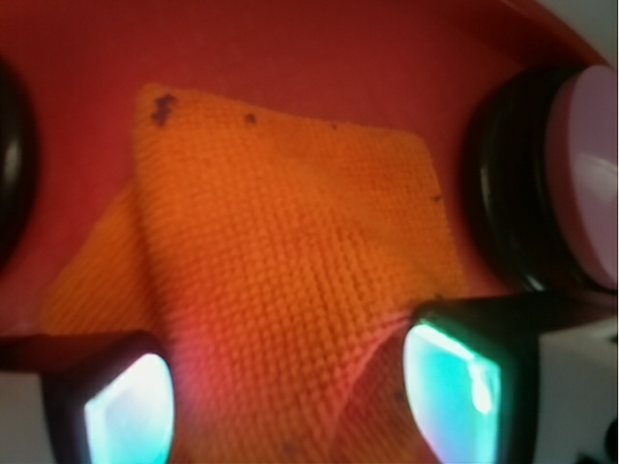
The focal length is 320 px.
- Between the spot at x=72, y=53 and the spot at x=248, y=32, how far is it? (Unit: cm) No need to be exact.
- 5 cm
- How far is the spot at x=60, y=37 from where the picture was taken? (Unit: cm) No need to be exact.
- 8 cm
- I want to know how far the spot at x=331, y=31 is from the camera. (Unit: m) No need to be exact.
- 0.10 m
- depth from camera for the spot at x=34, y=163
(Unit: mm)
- 83 mm
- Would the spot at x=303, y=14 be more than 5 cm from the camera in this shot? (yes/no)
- yes
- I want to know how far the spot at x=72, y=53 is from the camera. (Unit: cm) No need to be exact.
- 9 cm
